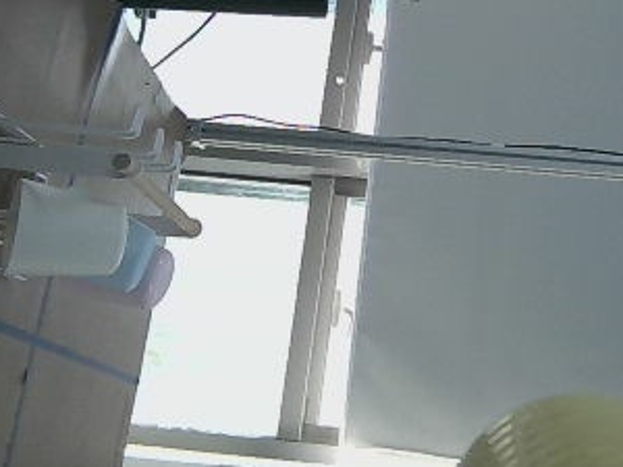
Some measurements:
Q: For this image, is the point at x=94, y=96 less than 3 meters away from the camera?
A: yes
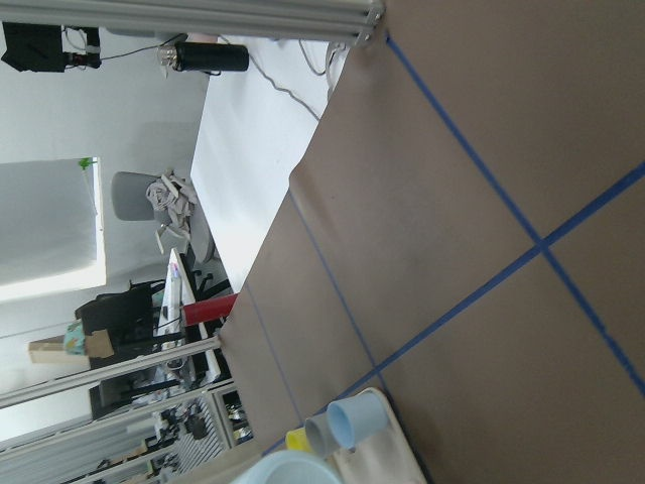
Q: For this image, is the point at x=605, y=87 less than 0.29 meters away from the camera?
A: no
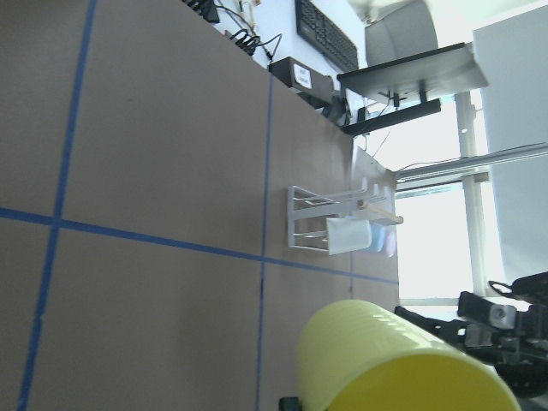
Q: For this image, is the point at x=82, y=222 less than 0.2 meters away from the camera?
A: no
